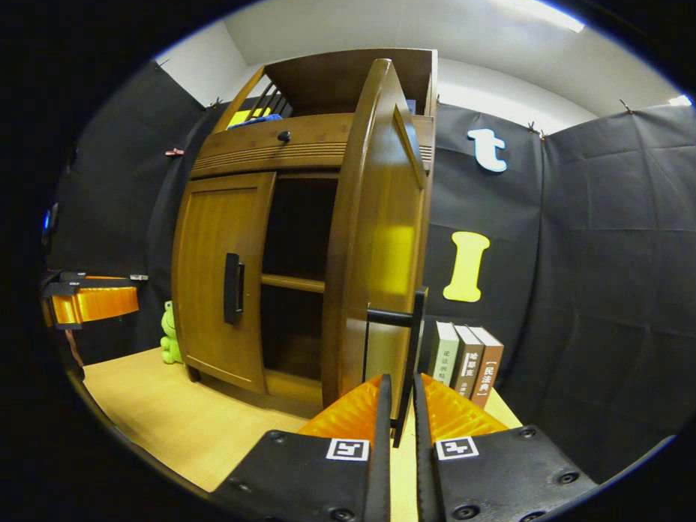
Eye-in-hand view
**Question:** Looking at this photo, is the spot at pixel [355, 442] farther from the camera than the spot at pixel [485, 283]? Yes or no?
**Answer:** No.

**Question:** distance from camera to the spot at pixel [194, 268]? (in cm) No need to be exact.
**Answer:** About 46 centimeters.

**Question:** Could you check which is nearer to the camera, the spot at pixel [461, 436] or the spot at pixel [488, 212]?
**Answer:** The spot at pixel [461, 436].

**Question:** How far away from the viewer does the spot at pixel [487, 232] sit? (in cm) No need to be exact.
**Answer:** About 86 centimeters.

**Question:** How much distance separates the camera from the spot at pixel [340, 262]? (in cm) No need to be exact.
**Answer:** About 14 centimeters.

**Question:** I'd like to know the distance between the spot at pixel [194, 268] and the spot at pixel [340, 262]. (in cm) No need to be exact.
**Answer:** About 46 centimeters.

